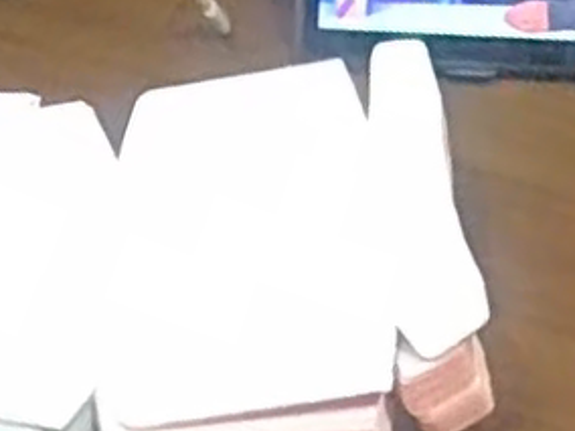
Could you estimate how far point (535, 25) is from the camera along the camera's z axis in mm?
615

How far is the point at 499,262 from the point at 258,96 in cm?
12.8

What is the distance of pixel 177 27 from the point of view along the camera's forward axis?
2.083 ft

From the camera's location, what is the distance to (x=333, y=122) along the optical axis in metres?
0.542

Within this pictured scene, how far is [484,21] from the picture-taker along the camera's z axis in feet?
2.011

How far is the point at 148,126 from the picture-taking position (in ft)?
1.816

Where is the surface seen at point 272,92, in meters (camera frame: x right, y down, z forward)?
(-0.007, -0.054, 0.552)

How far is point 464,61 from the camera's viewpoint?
0.617 metres

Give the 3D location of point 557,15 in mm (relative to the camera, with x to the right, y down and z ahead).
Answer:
(134, -100, 614)

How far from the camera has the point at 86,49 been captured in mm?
630

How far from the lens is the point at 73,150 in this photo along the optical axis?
0.547 m

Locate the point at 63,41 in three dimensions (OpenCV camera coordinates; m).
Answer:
(-0.110, -0.086, 0.632)

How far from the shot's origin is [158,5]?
64.4cm

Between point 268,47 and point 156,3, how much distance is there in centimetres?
6.3
